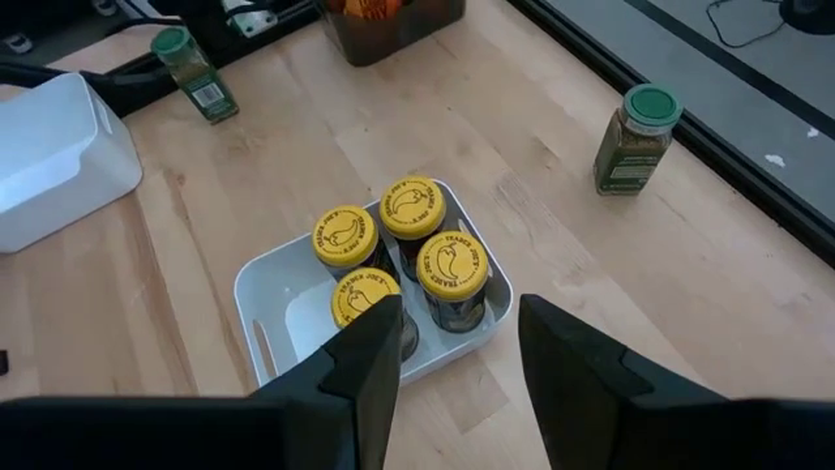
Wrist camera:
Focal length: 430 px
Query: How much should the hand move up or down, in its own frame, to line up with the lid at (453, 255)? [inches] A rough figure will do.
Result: Down: 2 inches
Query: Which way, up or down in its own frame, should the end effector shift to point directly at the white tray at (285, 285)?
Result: Down
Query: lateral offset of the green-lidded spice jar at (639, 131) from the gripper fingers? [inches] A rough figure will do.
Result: Right: 7 inches
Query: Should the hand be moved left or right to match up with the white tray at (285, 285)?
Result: Left
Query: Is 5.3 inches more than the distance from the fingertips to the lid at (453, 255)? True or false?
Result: False
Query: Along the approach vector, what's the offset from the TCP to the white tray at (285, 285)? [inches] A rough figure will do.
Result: Approximately 10 inches
